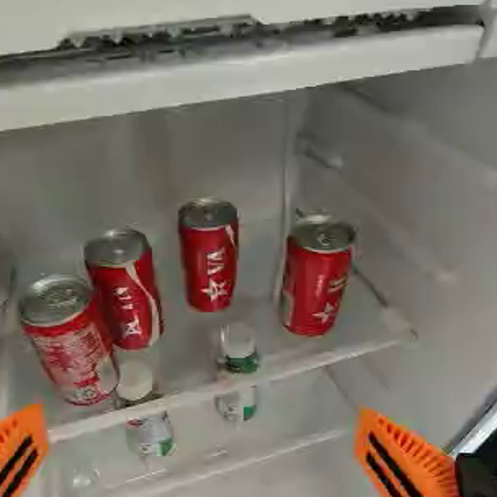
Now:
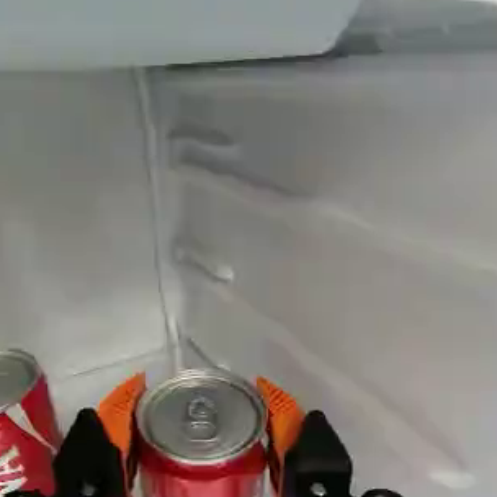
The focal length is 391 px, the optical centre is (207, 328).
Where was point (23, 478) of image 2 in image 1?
[224, 263]
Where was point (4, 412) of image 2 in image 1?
[223, 228]
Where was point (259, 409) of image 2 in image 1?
[351, 234]
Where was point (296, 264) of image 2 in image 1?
[385, 157]
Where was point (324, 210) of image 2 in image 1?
[406, 124]
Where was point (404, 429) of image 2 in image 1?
[428, 255]
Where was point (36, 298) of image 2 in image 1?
[201, 174]
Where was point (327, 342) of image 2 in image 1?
[395, 207]
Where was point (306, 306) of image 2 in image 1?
[386, 185]
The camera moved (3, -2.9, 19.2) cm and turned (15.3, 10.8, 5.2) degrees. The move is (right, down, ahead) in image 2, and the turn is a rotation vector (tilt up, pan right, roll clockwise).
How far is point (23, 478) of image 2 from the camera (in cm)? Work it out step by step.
In image 1: (224, 263)
Lens distortion: small
Corrected for the turn = (224, 263) rotated by (-15.3, -10.8, -5.2) degrees = (148, 370)
Disparity in x = 148 - 23 = 125 px
Pixels from centre = 148 - 207 = -59 px
Depth = (focal length * move right - pixels from centre * move ahead) / disparity = (391 * 3 - (-59) * 19.2) / 125 = (1173 - (-1132.8)) / 125 = 2305.8 / 125 = 18.4 cm
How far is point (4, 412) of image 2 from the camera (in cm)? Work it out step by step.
In image 1: (223, 228)
Lens distortion: small
Corrected for the turn = (223, 228) rotated by (-15.3, -10.8, -5.2) degrees = (145, 336)
Disparity in x = 145 - 4 = 141 px
Pixels from centre = 145 - 207 = -62 px
Depth = (focal length * move right - pixels from centre * move ahead) / disparity = (391 * 3 - (-62) * 19.2) / 141 = (1173 - (-1190.4)) / 141 = 2363.4 / 141 = 16.8 cm
